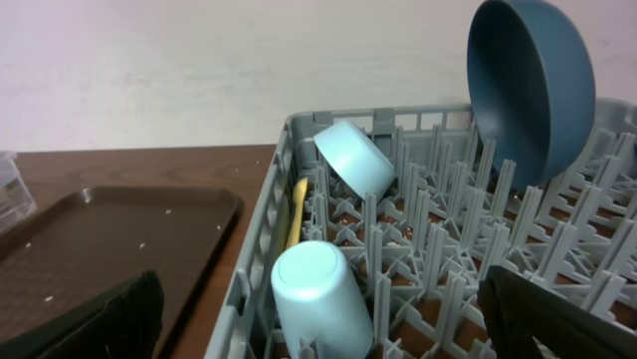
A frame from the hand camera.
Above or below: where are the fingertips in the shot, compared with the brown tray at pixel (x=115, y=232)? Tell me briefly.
The fingertips appear below the brown tray at pixel (x=115, y=232) in the shot.
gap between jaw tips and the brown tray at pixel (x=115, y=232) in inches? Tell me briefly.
17.7 inches.
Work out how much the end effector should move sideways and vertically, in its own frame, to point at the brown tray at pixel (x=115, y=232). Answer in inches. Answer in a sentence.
Move the gripper 11.0 inches to the left and 7.2 inches down.
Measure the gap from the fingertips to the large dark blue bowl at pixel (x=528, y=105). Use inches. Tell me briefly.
My estimate: 15.4 inches.
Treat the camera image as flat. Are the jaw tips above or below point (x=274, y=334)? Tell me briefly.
In the camera image, the jaw tips are above point (x=274, y=334).
